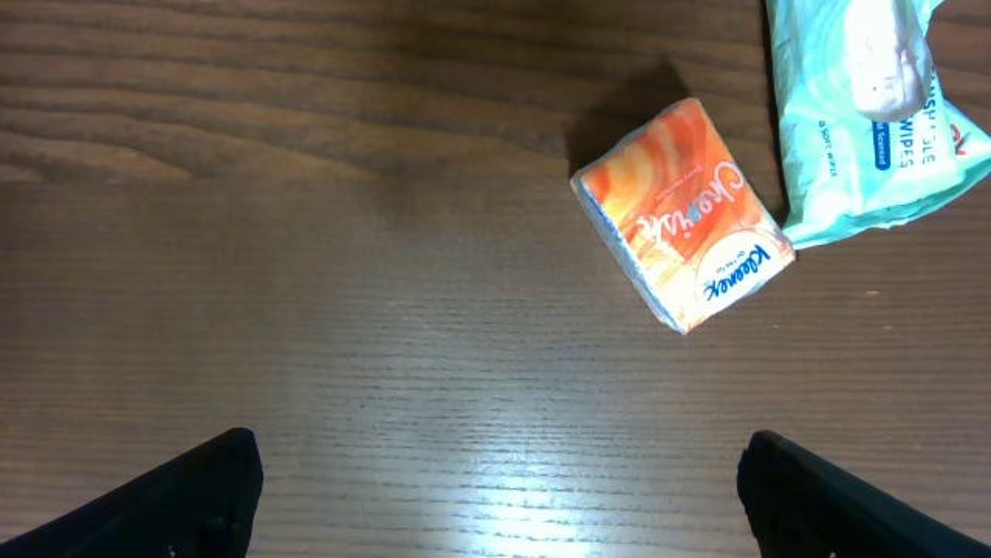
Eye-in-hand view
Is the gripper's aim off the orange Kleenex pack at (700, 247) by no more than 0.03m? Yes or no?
No.

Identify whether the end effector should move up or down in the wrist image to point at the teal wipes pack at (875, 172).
Up.

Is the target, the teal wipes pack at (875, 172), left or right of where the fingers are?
Right.

